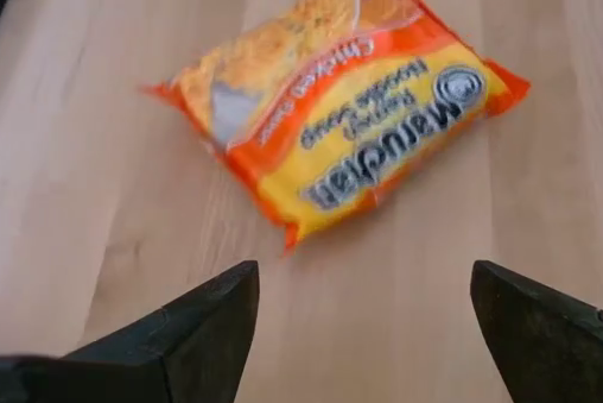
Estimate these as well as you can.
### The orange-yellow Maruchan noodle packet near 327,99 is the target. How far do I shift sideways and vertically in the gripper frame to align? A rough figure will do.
left: 1 centimetre and up: 5 centimetres

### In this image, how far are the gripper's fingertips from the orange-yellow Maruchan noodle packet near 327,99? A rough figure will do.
9 centimetres

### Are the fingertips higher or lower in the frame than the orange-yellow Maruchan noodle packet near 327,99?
lower

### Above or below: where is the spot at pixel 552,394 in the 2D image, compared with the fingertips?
below

